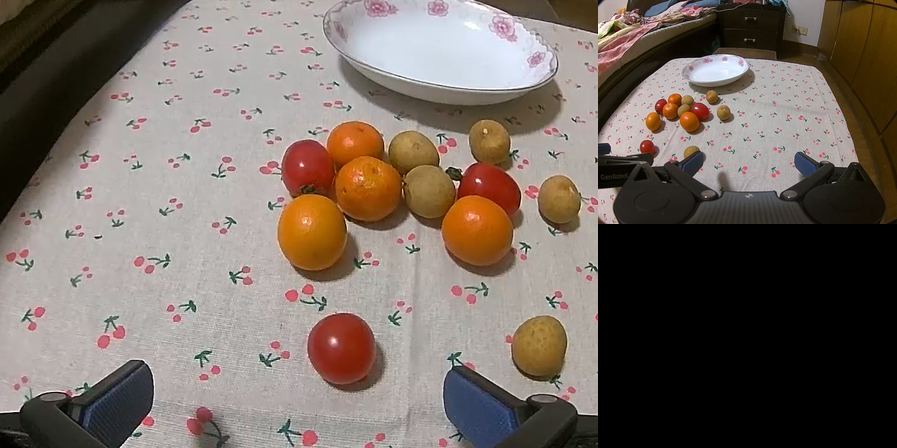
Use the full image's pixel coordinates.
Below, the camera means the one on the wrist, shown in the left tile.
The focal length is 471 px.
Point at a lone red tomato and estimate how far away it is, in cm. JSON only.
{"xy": [342, 349], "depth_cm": 17.7}
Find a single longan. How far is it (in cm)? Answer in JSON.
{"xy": [539, 345], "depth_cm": 17.8}
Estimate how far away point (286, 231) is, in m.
0.209
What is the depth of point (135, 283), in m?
0.219
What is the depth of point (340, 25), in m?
0.337
